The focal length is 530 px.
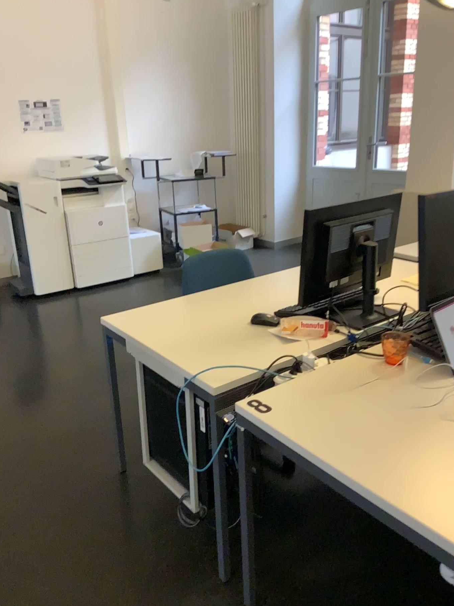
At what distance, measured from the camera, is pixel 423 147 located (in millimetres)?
3493

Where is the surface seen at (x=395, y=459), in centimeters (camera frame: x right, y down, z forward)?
(39, 36, 123)

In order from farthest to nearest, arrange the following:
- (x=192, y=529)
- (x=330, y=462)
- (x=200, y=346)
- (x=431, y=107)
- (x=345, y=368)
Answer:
(x=431, y=107), (x=192, y=529), (x=200, y=346), (x=345, y=368), (x=330, y=462)

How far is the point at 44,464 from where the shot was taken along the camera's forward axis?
245 cm

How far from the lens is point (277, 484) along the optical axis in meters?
2.26

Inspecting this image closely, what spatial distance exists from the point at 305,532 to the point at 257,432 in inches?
31.9

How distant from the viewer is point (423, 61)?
10.8ft

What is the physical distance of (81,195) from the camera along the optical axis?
15.8 feet

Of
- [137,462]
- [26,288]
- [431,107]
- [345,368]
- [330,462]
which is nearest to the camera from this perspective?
[330,462]

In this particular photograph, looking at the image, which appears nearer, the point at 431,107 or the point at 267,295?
the point at 267,295

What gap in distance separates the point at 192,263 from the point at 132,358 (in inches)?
30.2

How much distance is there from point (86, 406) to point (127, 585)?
124 cm

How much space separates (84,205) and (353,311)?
3.40 m

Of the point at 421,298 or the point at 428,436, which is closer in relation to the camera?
the point at 428,436

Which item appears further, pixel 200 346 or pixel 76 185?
pixel 76 185

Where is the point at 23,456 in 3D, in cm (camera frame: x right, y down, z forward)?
(-95, 72, 251)

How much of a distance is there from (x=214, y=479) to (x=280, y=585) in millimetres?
400

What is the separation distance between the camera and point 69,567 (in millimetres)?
1895

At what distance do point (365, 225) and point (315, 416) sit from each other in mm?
891

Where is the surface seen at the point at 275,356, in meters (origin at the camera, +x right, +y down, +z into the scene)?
(0.16, 0.18, 1.78)

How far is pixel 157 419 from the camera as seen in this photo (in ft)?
6.66

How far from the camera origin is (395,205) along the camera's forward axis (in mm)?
2108

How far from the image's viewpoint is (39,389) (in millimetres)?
3150
